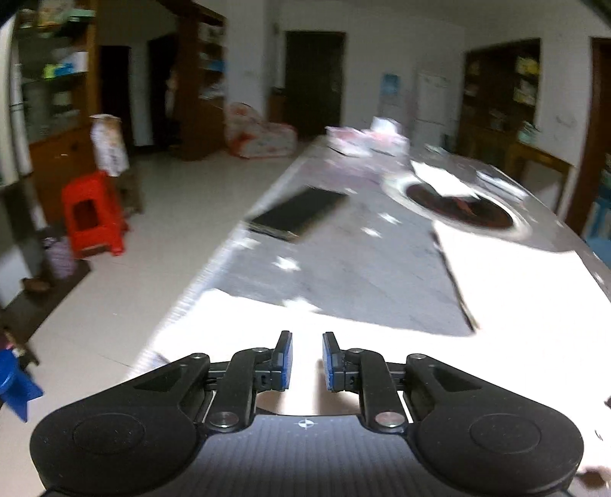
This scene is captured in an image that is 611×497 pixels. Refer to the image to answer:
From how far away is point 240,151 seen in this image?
126.28 inches

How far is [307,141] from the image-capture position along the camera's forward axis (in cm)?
407.4

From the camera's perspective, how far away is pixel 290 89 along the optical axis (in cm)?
408.8

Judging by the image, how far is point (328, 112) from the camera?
4265mm

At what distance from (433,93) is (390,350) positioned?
470.6 cm

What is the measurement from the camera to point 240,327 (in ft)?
0.703

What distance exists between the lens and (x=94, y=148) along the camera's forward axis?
143.3cm

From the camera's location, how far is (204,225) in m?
1.844

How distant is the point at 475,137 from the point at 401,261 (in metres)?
2.723

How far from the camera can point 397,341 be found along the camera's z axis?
20.7 cm

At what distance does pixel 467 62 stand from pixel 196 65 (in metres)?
4.277

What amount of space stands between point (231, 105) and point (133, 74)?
184.1 cm

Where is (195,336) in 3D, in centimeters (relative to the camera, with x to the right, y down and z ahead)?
(-8.6, 5.2, 20.4)

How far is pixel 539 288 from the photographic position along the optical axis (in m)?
0.256

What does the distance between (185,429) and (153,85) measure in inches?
191.38

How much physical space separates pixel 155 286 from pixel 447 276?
1.372 m

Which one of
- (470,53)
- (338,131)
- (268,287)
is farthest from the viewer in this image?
(470,53)

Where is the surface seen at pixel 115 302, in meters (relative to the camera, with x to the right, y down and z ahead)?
(-0.953, 0.165, 1.175)

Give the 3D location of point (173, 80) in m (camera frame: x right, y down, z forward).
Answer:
(-1.718, -2.431, 2.759)

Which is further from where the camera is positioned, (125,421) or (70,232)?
(70,232)

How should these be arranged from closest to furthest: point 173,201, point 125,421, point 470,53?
point 125,421, point 173,201, point 470,53

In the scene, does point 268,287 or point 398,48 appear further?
point 398,48
